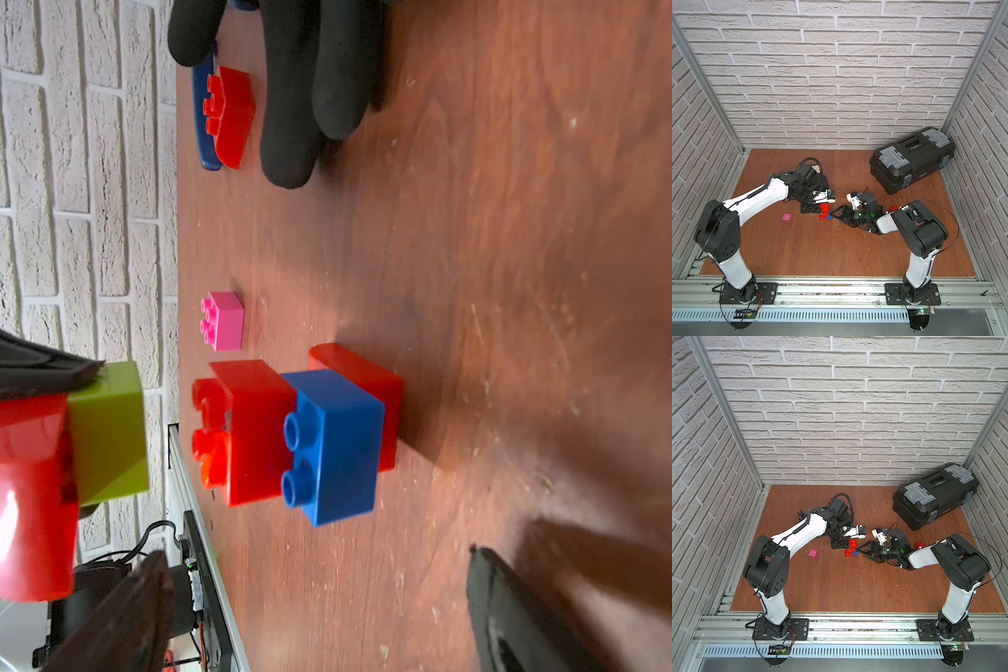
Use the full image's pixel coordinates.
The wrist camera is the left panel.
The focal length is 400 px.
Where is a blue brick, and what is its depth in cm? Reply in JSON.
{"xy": [332, 446], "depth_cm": 10.4}
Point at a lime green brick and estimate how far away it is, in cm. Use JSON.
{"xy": [110, 428], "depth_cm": 11.8}
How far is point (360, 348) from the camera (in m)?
0.146
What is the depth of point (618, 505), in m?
0.073
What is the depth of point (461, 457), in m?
0.106
